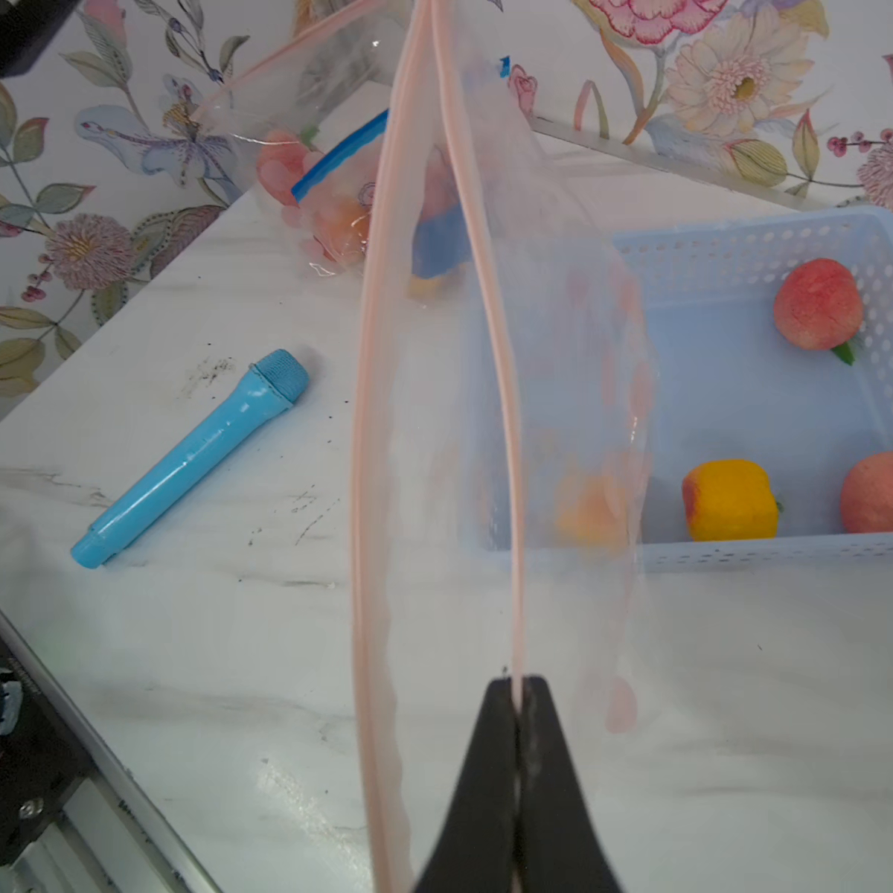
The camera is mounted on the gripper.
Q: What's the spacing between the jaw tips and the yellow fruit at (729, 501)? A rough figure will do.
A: around 11 inches
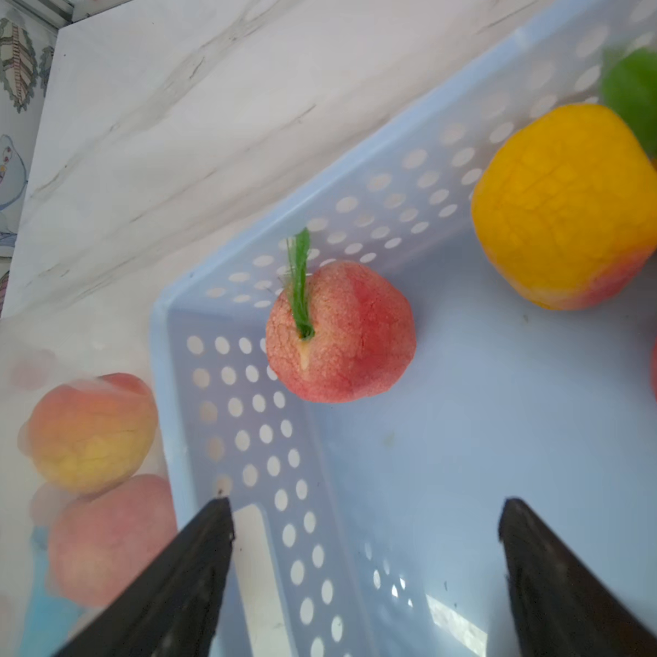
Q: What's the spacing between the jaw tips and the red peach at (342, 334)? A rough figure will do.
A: around 3 inches
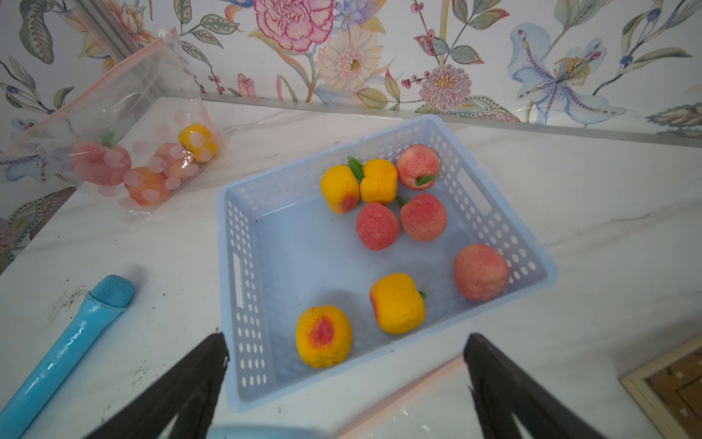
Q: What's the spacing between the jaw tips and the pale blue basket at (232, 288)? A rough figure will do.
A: around 9 inches
